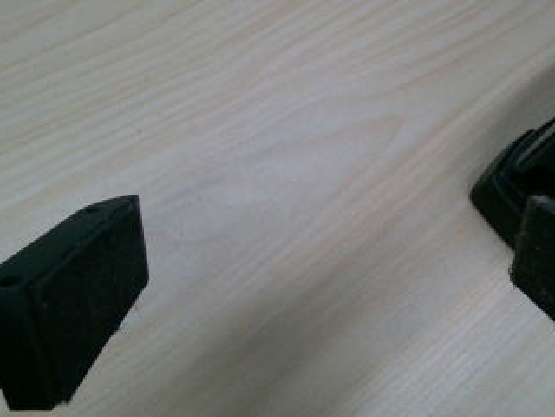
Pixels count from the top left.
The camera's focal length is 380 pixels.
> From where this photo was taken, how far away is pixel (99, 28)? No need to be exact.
Looks like 0.18 metres.
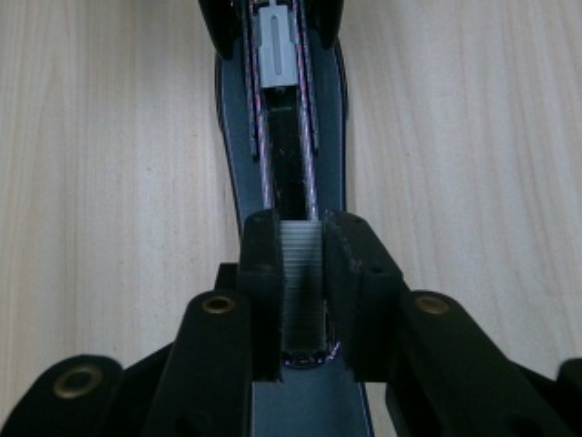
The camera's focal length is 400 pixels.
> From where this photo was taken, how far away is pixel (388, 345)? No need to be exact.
Looks like 0.08 metres.
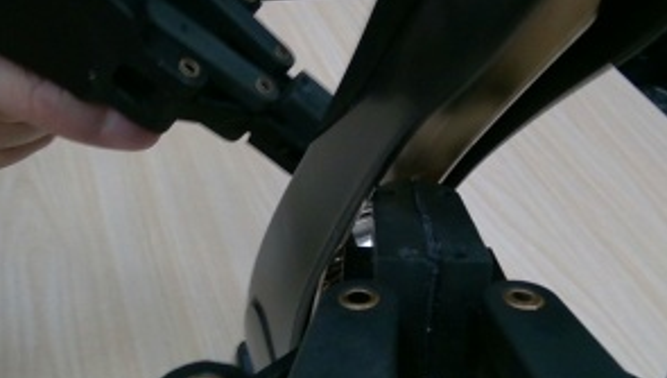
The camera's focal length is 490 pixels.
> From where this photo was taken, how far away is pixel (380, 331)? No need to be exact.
Looks like 0.07 metres.
